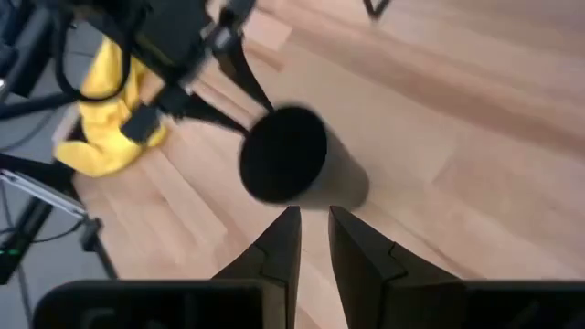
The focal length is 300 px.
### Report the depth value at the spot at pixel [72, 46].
33 inches

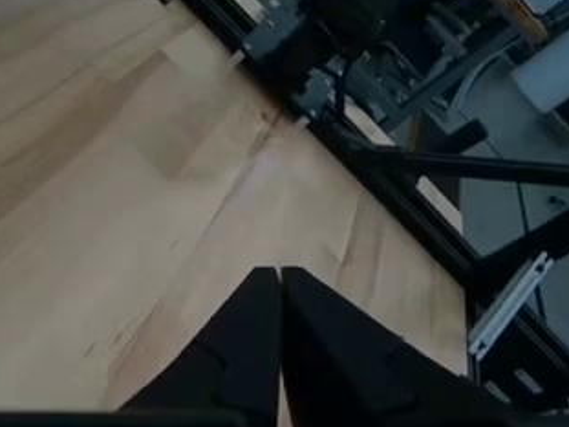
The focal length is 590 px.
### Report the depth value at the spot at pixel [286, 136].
27 inches

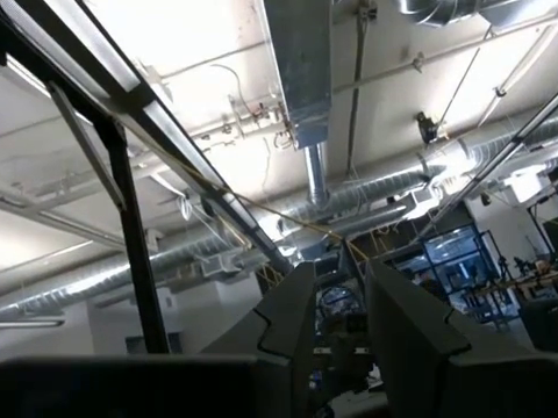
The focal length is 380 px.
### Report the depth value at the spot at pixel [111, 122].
38 inches

